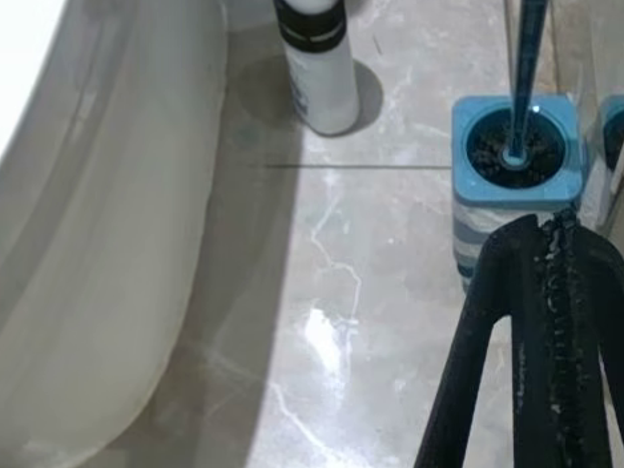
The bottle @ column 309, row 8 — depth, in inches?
28.2 in, roughly.

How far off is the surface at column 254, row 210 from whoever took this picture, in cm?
82.5 cm or so.

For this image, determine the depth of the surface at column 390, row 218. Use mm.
Its depth is about 810 mm.

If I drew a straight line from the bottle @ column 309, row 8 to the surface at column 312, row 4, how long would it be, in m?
Somewhere around 0.004 m.

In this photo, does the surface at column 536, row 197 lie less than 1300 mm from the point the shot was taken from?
yes

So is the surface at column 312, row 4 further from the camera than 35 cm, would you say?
yes

